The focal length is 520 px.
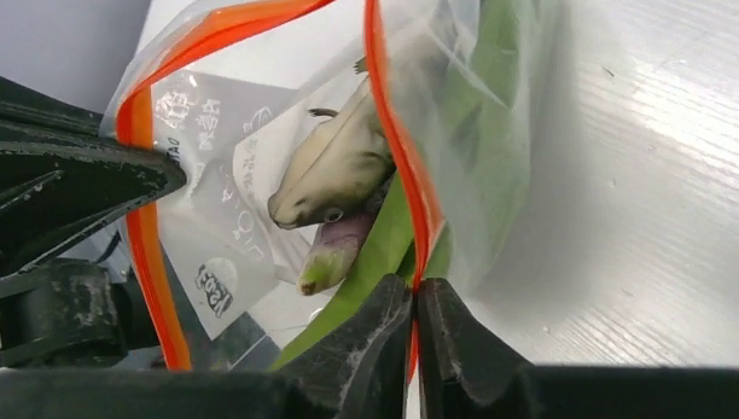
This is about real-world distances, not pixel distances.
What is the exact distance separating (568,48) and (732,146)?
107 mm

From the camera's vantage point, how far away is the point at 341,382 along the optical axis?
0.074 metres

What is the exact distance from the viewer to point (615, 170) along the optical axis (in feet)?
0.916

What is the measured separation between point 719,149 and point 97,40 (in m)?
0.664

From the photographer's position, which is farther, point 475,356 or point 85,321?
point 85,321

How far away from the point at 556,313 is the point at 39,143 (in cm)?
26.0

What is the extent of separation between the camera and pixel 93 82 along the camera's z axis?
0.676 metres

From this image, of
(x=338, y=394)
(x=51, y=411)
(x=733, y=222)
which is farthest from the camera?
(x=733, y=222)

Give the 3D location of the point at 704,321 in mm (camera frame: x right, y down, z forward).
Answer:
(171, 57, 247)

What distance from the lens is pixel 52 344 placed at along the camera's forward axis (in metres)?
0.404

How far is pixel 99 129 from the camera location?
0.623 feet

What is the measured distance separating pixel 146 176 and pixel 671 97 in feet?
0.832

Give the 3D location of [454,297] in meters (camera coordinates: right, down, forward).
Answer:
(0.020, 0.020, 0.119)

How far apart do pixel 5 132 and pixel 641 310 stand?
28.9 centimetres

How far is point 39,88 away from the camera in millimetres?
649

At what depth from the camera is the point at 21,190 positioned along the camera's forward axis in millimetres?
190

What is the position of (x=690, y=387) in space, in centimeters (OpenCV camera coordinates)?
(2.1, 1.1, 3.1)

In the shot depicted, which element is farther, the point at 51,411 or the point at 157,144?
the point at 157,144

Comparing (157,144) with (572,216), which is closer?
(157,144)

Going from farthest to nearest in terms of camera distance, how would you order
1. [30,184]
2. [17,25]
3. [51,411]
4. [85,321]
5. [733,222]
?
1. [17,25]
2. [85,321]
3. [733,222]
4. [30,184]
5. [51,411]

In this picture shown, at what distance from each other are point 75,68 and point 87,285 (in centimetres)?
34.3

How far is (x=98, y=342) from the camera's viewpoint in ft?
1.383

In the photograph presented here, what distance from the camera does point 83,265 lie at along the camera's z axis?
445 millimetres
